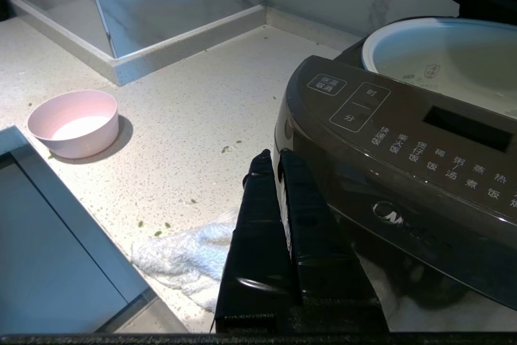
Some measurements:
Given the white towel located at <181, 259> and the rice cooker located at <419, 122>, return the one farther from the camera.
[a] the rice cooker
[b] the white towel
b

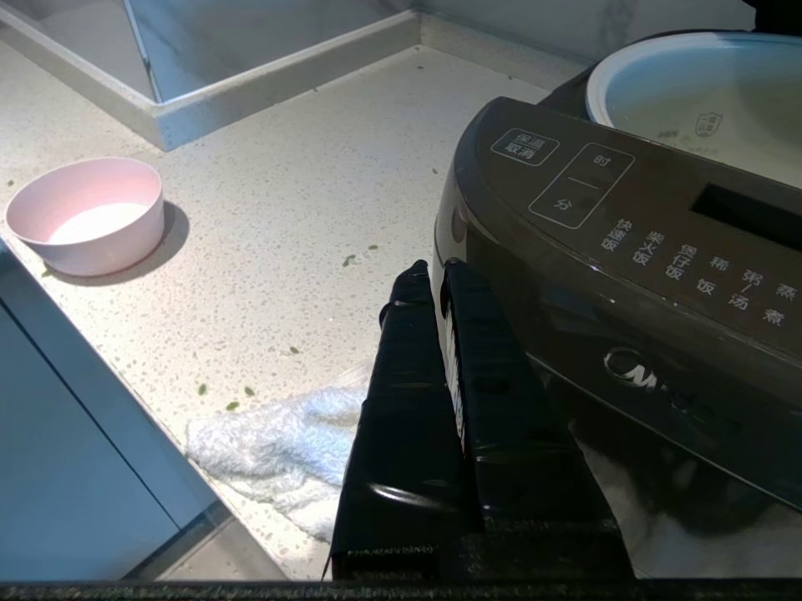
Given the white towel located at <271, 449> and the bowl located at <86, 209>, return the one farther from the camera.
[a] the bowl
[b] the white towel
a

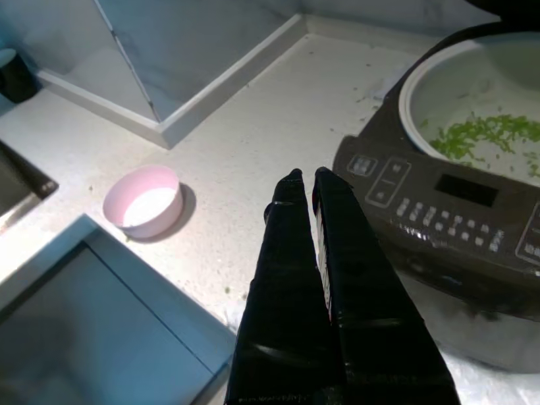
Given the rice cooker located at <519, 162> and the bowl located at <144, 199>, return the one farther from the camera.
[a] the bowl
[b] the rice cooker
a

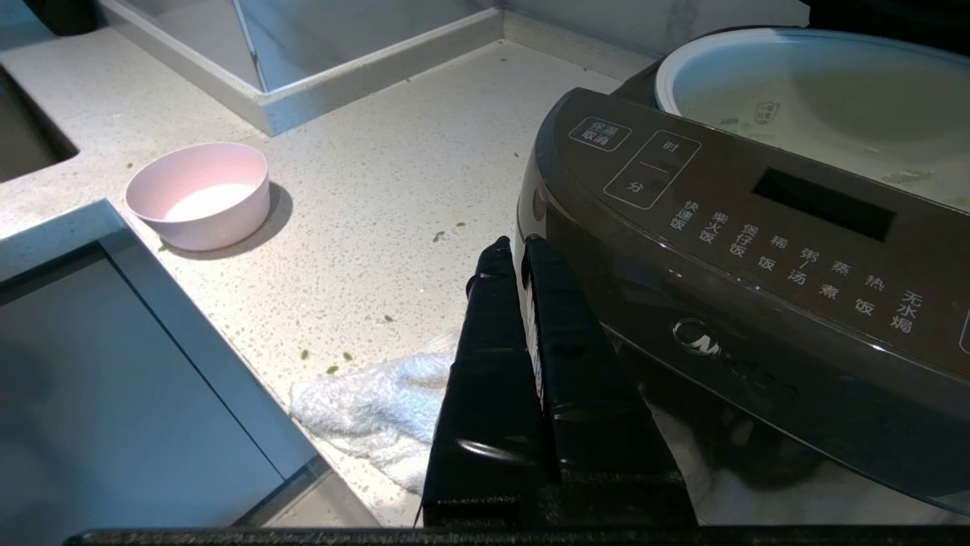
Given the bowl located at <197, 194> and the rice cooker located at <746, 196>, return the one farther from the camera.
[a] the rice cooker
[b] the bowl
b

